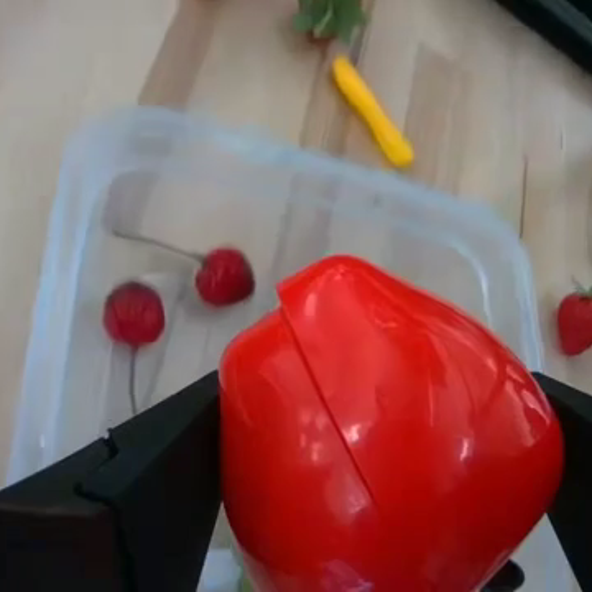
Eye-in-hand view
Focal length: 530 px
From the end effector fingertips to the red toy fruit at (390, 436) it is 0.033 m.
